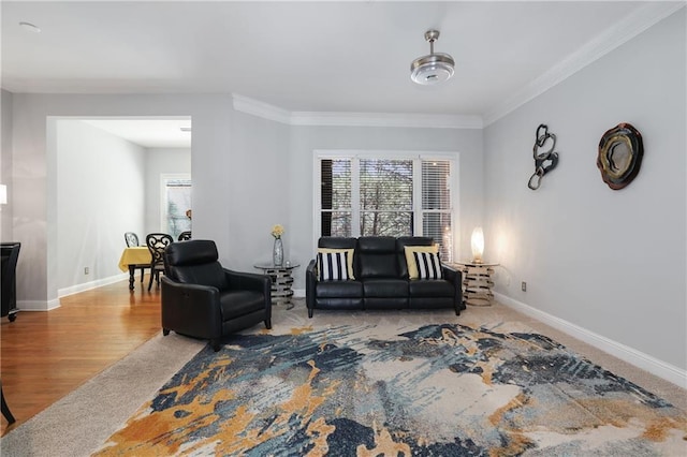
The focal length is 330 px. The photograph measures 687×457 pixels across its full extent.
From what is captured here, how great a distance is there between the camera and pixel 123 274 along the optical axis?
676 cm

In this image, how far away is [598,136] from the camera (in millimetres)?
3066

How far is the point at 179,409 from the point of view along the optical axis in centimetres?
206

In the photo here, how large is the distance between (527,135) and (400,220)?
210 centimetres

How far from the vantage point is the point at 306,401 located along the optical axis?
214 centimetres

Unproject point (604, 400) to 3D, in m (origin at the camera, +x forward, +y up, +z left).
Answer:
(2.15, -1.13, -1.71)

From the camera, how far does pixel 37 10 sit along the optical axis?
262 cm

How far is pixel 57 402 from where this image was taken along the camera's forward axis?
7.07ft

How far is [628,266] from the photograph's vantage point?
277 centimetres

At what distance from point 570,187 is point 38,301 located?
661 centimetres

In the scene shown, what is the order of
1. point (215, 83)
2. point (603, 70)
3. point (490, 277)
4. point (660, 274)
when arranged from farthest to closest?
point (490, 277) → point (215, 83) → point (603, 70) → point (660, 274)

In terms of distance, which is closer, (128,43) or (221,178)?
(128,43)

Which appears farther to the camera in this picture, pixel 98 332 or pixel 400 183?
pixel 400 183

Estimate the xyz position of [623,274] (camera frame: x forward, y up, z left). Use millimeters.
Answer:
(2824, -393, -2407)

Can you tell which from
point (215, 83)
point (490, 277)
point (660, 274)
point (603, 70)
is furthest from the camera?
point (490, 277)

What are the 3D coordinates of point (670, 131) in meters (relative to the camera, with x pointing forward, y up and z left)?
(2.43, 0.72, -2.42)

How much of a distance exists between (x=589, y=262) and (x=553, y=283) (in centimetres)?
58

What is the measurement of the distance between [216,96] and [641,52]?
440cm

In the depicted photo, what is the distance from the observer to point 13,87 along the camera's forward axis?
4164mm

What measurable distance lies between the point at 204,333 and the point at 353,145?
11.3 feet

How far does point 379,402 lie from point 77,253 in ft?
18.9

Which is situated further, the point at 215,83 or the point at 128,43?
the point at 215,83

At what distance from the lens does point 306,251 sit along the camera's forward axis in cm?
511
